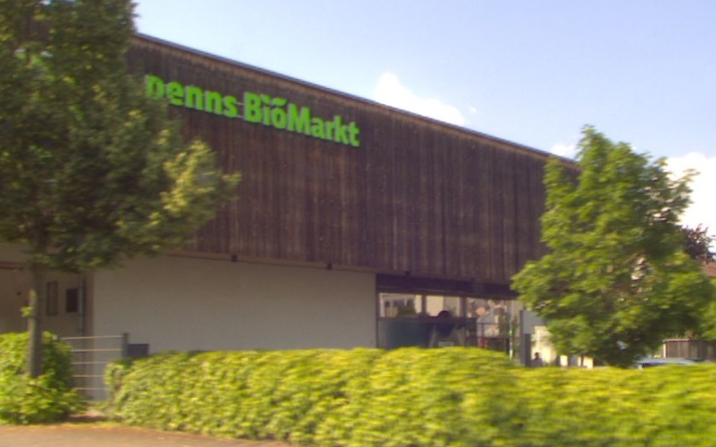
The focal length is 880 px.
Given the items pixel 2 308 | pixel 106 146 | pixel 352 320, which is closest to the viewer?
pixel 106 146

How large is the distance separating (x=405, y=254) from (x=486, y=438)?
73.6ft

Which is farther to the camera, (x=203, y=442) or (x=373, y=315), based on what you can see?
(x=373, y=315)

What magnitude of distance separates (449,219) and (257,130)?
29.8 ft

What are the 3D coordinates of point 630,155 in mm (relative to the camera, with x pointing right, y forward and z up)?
(5500, 17785, 1320)

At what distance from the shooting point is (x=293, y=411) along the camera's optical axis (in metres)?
10.3

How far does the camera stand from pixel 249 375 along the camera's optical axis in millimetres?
10965

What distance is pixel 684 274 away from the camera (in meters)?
18.8

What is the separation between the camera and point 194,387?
11785mm

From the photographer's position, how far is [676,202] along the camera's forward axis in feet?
60.4

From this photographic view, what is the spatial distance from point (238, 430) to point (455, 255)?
22.4 metres

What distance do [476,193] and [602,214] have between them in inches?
616

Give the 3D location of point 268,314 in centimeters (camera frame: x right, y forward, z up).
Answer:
(-313, 3133, -311)

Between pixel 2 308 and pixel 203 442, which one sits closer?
pixel 203 442

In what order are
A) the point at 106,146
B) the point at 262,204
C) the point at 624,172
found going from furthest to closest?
the point at 262,204 > the point at 624,172 > the point at 106,146

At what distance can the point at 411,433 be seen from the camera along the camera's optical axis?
29.8 feet

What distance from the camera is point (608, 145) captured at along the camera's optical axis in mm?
19293

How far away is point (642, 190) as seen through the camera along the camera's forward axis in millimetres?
18166

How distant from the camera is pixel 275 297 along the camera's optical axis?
31.6 m

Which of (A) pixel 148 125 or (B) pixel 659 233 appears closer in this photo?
(A) pixel 148 125

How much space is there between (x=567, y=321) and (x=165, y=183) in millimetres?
10122

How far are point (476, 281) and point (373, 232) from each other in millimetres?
10654

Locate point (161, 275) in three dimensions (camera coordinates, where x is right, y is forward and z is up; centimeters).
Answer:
(-624, 2849, -164)
